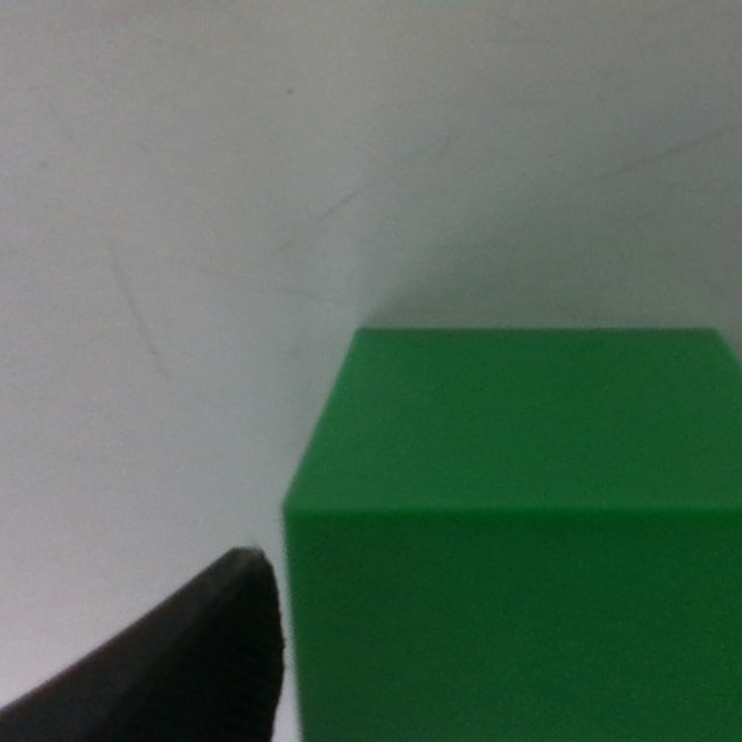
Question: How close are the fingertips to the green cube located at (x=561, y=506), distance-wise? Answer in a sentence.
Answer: The green cube located at (x=561, y=506) sits 1.1 in from the gripper's fingertips.

